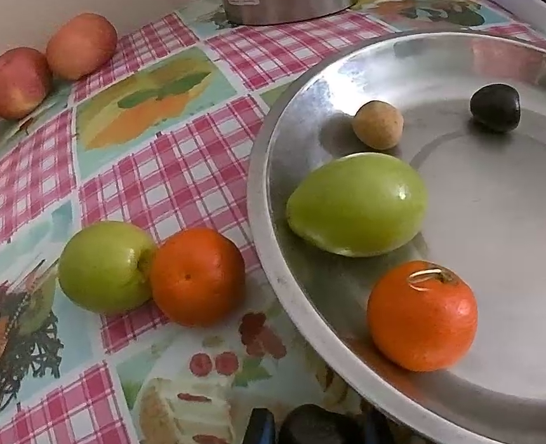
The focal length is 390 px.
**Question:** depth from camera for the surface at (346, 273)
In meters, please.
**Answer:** It's about 0.144 meters away.

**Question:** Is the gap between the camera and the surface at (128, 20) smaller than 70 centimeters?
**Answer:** Yes.

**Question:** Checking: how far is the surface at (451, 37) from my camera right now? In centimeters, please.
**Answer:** That's 19.8 centimeters.

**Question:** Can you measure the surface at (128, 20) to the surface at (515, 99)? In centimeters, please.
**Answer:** Close to 39.9 centimeters.

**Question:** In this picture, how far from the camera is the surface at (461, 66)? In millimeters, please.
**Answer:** It's 203 millimeters away.

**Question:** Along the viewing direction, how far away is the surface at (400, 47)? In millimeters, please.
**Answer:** Its depth is about 200 millimeters.

